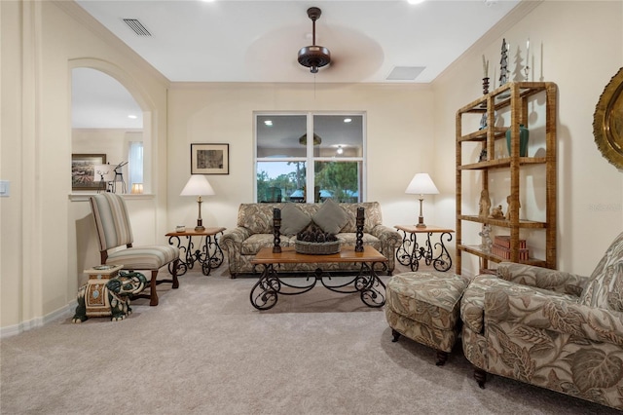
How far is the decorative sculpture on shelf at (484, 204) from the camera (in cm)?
306.6
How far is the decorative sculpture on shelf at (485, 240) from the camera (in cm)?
297.9
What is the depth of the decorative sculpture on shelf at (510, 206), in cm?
249.8
